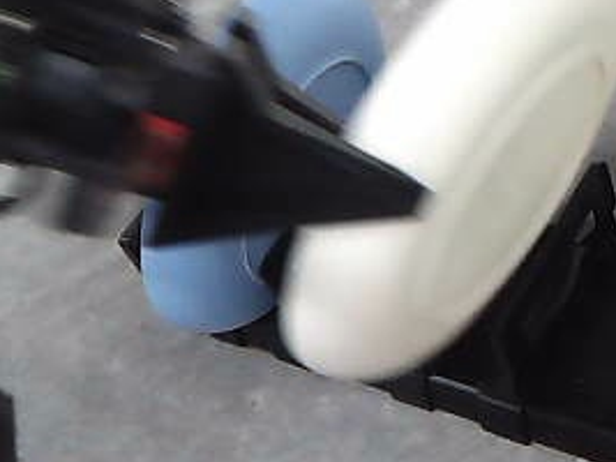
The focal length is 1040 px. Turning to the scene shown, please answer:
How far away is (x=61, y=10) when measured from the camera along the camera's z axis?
0.29m

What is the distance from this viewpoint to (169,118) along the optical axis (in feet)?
0.94

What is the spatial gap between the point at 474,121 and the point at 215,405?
30.6 cm

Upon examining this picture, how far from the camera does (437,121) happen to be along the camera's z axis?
30.4 cm

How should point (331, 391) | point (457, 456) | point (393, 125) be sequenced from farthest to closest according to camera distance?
point (331, 391)
point (457, 456)
point (393, 125)

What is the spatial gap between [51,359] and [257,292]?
19.1cm

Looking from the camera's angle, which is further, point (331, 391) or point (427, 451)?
point (331, 391)

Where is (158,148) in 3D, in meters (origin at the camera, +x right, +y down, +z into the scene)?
(-0.042, -0.023, 0.290)

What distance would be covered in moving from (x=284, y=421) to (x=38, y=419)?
164mm

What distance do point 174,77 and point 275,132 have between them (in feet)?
0.10

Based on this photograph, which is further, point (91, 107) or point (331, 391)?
point (331, 391)

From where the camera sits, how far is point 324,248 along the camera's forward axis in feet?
1.05

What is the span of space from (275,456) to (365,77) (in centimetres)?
19.6

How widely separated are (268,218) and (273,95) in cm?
3.7

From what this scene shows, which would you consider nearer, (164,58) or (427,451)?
(164,58)

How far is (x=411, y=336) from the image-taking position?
350mm

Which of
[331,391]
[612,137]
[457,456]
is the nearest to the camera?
[457,456]

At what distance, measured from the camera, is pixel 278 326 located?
21.71 inches

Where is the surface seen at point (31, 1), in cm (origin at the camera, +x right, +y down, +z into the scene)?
(-7.5, -6.3, 28.5)

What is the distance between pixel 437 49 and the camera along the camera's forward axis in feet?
1.01

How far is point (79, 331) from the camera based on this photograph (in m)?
0.66

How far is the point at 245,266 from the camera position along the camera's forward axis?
498 mm

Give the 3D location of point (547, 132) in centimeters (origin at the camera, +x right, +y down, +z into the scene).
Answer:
(8.1, -3.3, 34.8)
